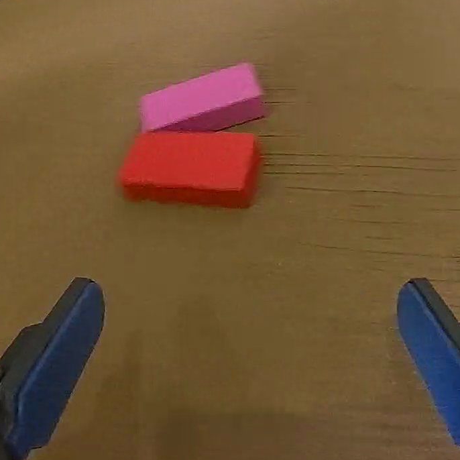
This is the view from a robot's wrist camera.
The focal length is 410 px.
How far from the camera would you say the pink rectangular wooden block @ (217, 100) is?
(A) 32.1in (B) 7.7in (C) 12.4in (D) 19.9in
(B)
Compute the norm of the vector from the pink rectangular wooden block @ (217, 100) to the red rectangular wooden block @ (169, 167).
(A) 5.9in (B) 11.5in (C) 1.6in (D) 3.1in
(C)
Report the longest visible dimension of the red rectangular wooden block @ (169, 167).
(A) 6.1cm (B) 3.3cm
(A)
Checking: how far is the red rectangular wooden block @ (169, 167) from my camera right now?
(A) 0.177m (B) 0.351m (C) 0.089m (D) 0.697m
(A)
